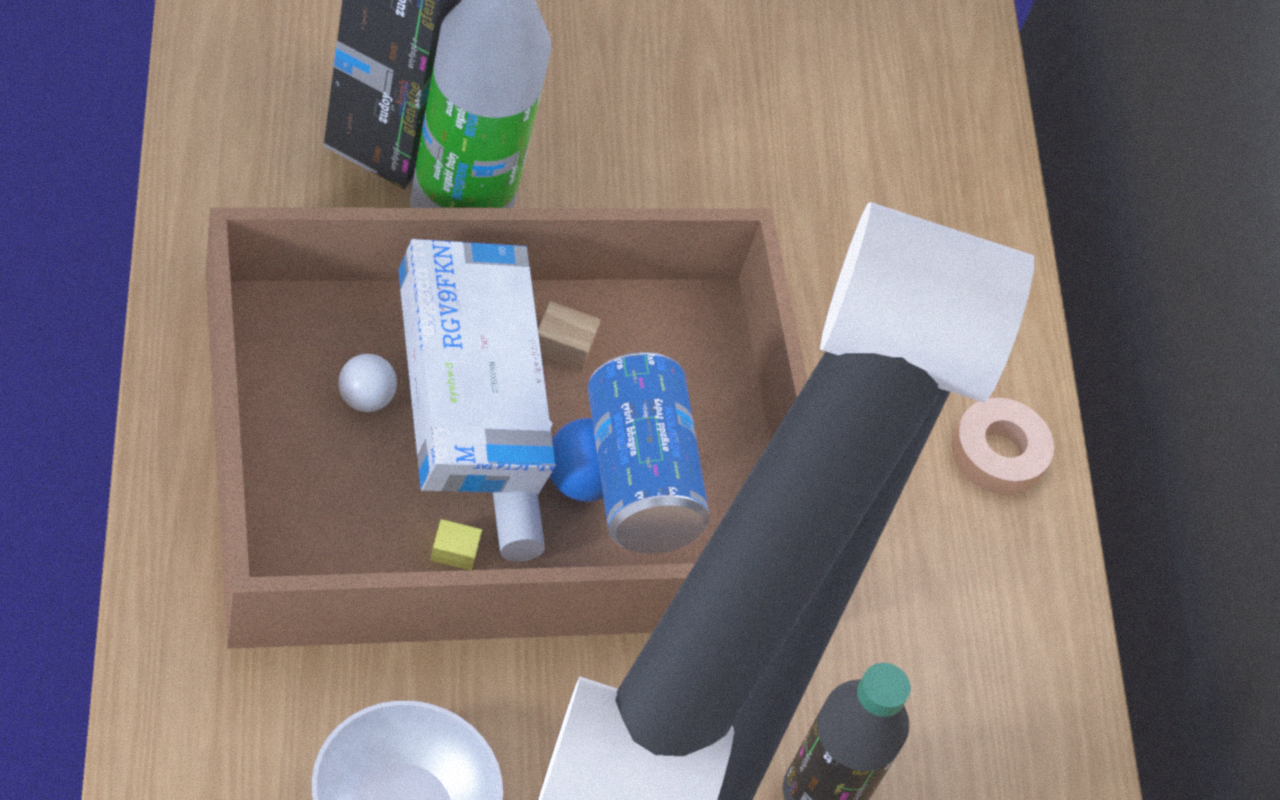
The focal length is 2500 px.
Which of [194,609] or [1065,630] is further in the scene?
[1065,630]

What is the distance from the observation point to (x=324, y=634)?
5.298ft

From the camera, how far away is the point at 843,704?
1530 millimetres

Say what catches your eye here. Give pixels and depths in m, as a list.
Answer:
- block [456, 544]: 1.663 m
- ball [367, 382]: 1.698 m

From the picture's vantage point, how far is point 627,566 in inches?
63.58

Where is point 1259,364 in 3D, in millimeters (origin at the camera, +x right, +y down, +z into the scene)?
(422, -24, 1703)

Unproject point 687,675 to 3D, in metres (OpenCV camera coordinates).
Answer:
(0.021, 0.120, 1.090)

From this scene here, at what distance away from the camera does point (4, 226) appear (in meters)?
2.542

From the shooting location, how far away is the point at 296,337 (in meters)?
1.752

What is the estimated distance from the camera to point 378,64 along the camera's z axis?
1753 millimetres

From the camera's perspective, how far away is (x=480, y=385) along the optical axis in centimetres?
167.0

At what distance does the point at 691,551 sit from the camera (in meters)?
1.715

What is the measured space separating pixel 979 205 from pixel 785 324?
27.1 cm

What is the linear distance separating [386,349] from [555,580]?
0.253 metres

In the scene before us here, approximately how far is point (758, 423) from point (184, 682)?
17.77 inches

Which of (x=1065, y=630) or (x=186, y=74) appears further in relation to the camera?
(x=186, y=74)

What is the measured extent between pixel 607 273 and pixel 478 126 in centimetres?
17.1
